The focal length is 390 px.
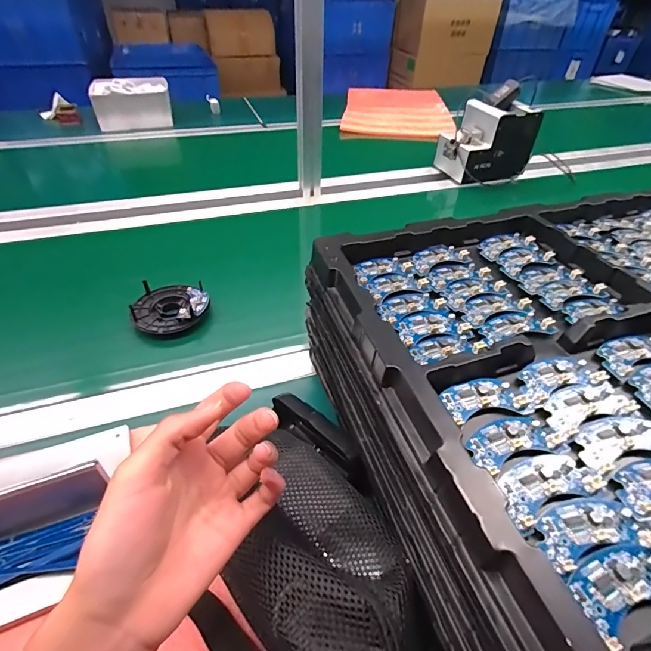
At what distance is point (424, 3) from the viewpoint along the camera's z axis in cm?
217.5

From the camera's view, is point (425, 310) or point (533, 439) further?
point (425, 310)

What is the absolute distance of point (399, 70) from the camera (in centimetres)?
246.4

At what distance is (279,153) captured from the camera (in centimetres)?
126.9

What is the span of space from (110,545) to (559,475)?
0.24 meters

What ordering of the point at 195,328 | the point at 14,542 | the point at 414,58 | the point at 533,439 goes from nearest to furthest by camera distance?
1. the point at 533,439
2. the point at 14,542
3. the point at 195,328
4. the point at 414,58

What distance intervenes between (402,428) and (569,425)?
0.352 feet

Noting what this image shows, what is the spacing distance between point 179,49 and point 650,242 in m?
2.66

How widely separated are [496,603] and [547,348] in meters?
0.19

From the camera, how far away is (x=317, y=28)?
64.9cm

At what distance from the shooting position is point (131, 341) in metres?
0.52

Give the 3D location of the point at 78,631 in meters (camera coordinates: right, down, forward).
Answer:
(-0.103, 0.127, 0.164)

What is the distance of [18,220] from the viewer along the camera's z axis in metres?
0.73

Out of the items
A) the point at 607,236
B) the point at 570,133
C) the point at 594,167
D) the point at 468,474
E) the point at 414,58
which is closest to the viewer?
the point at 468,474

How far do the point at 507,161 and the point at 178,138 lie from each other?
884 millimetres

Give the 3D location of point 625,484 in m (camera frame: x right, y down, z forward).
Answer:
(0.173, 0.091, 0.227)

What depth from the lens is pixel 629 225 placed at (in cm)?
45.3

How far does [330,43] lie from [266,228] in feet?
6.98

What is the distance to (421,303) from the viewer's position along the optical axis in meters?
0.34

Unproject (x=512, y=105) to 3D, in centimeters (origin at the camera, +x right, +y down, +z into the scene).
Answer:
(41.1, -48.5, 86.9)

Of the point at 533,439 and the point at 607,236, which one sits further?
the point at 607,236

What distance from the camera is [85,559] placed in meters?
0.17

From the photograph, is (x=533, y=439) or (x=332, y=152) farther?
(x=332, y=152)
